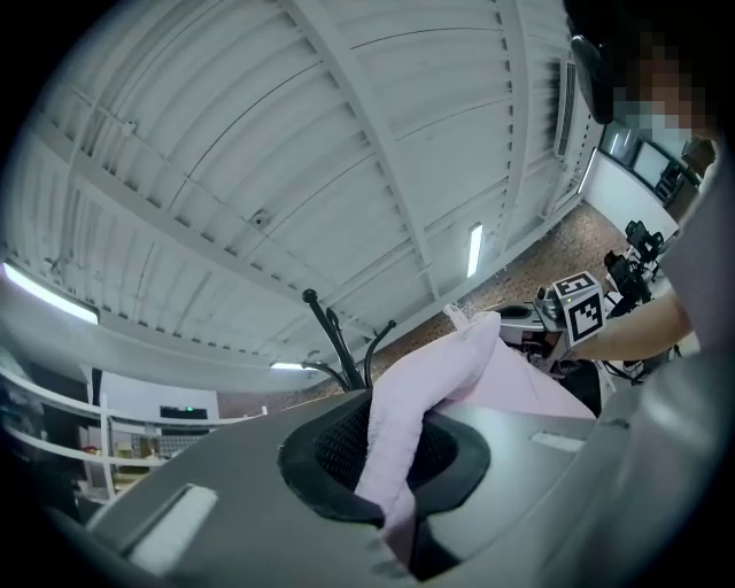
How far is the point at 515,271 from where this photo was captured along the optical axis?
9.182 ft

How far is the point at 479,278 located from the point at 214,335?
14.418ft

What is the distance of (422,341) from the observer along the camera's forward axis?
3.041 m

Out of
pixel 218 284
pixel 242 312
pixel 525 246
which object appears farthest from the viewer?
pixel 525 246

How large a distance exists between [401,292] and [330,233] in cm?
166.8

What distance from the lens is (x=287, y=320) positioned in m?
2.168

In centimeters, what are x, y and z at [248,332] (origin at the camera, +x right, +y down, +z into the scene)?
(-164.4, 48.2, 199.4)

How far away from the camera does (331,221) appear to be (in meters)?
1.397

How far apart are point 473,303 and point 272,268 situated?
319.0 centimetres

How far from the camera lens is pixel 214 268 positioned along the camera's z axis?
1.033 meters

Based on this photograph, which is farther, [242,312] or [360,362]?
[360,362]

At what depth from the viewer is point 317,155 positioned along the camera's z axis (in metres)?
0.951

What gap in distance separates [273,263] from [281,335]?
4.429 ft

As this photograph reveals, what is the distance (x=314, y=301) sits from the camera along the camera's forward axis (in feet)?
0.795

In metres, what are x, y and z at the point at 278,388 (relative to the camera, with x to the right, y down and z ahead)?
(-2.023, 1.994, 3.209)

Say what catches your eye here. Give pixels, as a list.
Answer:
- pink cloth (402, 436)

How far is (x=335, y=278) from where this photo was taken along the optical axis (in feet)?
6.465
